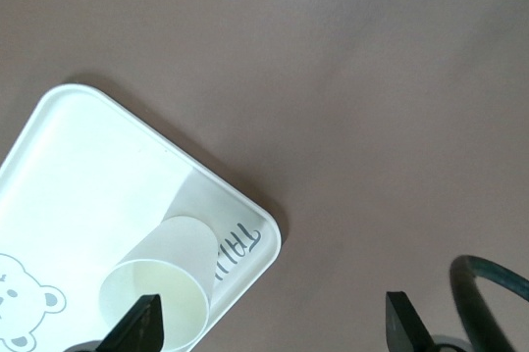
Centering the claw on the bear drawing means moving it 25.3 centimetres left and 9.7 centimetres down.
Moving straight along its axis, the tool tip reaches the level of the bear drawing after 18.3 centimetres.
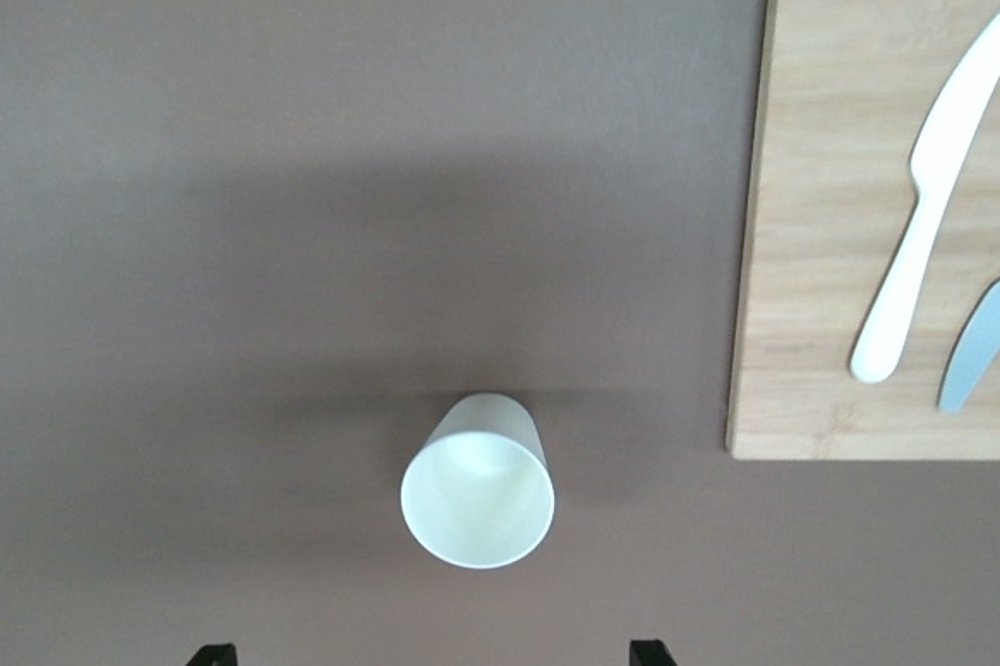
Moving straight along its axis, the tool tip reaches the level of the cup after 23.0 centimetres.
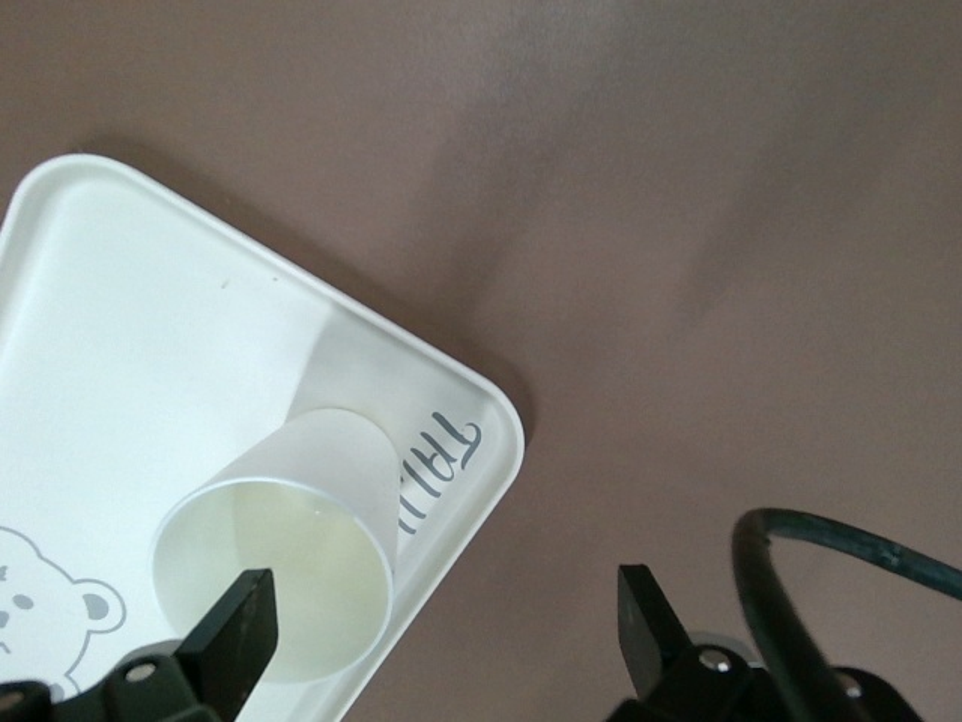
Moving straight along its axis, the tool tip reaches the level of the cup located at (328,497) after 0.9 centimetres.
